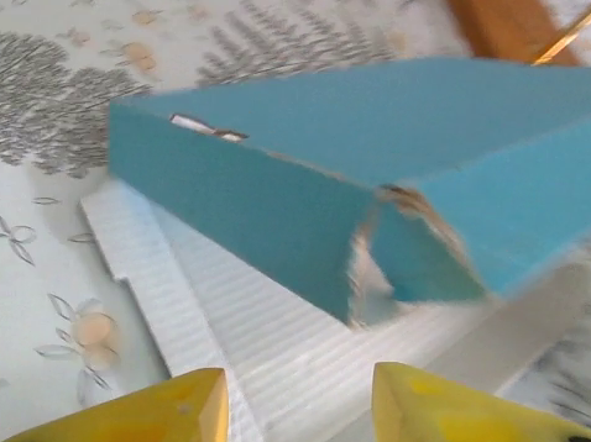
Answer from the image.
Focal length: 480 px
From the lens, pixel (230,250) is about 5 inches away.
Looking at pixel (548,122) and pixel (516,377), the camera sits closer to pixel (548,122).
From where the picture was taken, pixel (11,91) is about 7 inches away.
